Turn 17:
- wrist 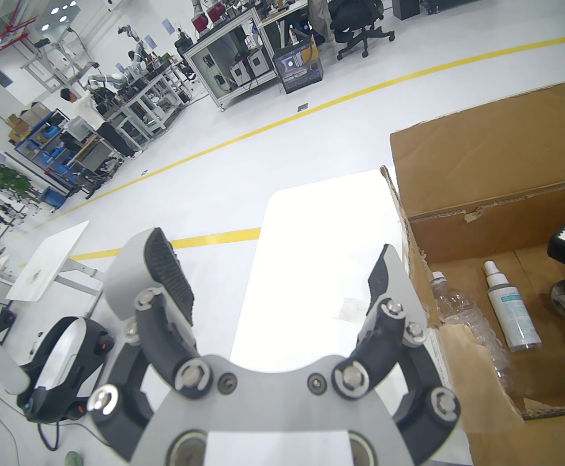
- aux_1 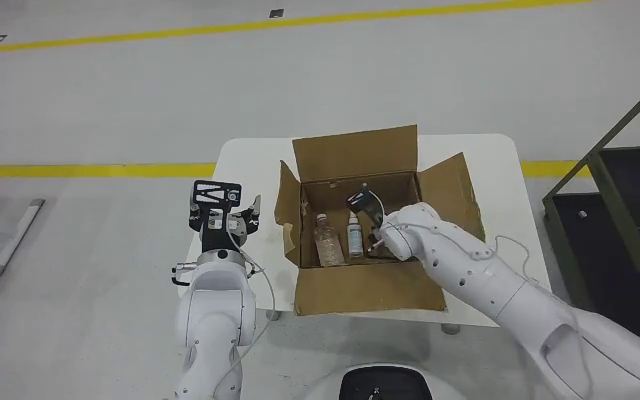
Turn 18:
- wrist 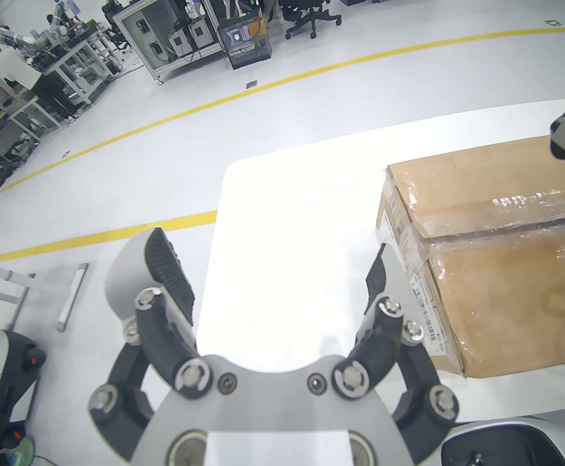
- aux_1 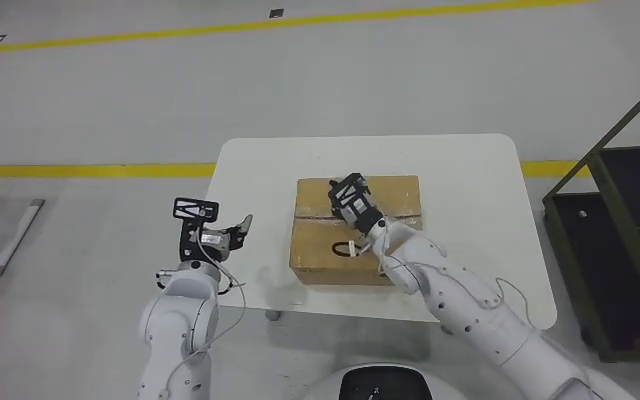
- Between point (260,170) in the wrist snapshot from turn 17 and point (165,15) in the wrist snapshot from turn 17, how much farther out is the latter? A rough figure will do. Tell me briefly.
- It's 2.6 metres deeper.
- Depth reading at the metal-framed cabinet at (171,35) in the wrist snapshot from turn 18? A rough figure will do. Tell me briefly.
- It's roughly 2.4 metres from the lens.
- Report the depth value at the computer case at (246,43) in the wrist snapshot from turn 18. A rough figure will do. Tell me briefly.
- Somewhere near 2.2 metres.
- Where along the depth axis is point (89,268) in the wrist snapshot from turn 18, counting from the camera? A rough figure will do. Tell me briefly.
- Somewhere near 1.5 metres.
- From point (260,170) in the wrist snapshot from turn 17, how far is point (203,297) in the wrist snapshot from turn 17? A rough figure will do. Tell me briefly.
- 1.2 metres or so.
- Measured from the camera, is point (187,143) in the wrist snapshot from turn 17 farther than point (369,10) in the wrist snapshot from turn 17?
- Yes.
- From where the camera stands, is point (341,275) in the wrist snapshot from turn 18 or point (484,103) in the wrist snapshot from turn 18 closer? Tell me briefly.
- The closer one is point (341,275) in the wrist snapshot from turn 18.
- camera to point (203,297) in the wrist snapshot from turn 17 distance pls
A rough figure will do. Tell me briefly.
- Estimated at 1.4 metres.
